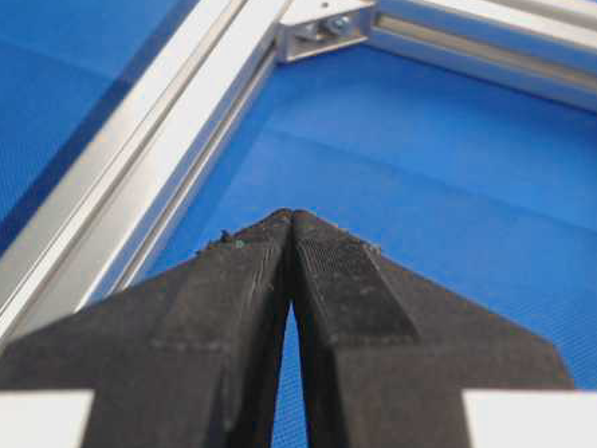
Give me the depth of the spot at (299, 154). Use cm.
I'd say 30.5 cm.
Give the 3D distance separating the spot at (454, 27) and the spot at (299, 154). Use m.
It's about 0.083 m.
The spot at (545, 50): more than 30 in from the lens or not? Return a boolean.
False
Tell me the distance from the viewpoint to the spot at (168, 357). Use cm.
About 7.5 cm from the camera.
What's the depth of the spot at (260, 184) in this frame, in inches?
Its depth is about 11.6 in.
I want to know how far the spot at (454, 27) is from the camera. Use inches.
13.0 in from the camera.
